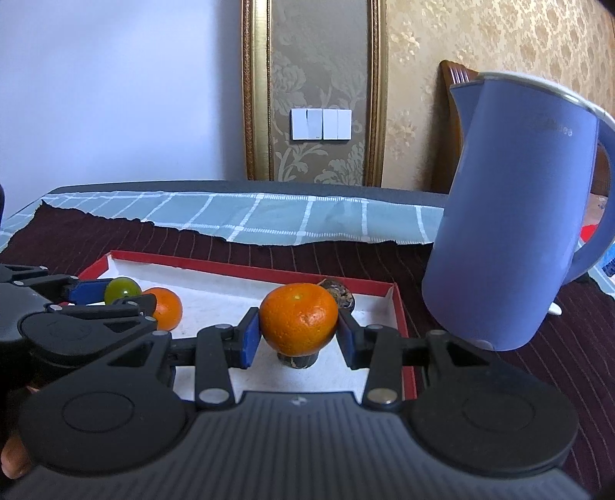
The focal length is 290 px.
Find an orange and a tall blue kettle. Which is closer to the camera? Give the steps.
Orange: pixel (298, 315), depth ≈ 12.6 cm
Tall blue kettle: pixel (502, 257), depth ≈ 18.4 cm
Compare the depths: 12.6 < 18.4
Closer: orange
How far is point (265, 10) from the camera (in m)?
0.564
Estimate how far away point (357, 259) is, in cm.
33.3
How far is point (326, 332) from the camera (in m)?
0.126
